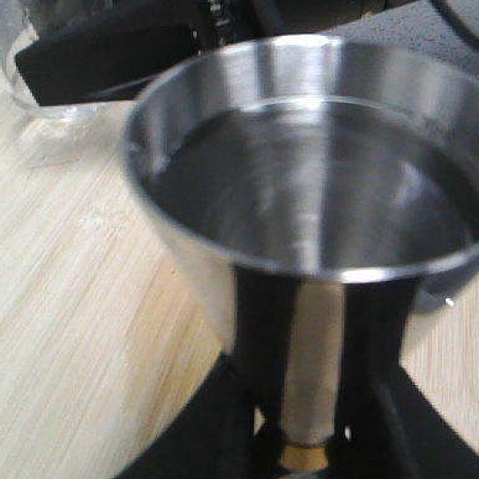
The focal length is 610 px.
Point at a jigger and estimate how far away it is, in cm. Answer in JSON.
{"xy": [328, 182], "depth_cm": 11.9}
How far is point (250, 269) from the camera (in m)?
0.069
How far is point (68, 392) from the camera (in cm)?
19.1
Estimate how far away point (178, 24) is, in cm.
21.6
